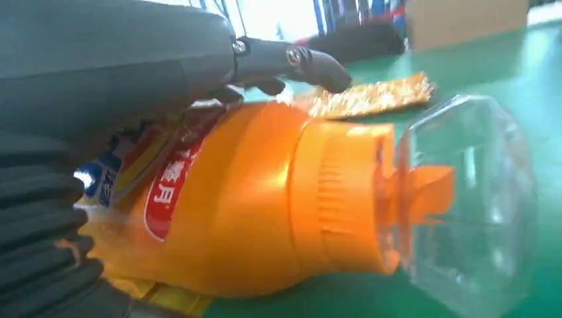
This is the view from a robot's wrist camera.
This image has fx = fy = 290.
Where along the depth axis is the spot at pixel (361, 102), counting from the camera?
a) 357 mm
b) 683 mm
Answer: a)
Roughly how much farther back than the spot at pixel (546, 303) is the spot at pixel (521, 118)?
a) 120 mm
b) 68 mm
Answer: a)
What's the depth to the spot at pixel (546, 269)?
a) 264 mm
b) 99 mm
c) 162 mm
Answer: b)
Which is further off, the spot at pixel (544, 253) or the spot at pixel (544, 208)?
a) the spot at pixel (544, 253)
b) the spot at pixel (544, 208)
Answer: b)
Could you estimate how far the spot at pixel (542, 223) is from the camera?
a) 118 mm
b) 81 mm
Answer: a)
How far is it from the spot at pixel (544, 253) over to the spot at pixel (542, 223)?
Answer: 19 mm
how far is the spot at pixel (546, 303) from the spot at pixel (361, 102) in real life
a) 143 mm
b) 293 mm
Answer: b)
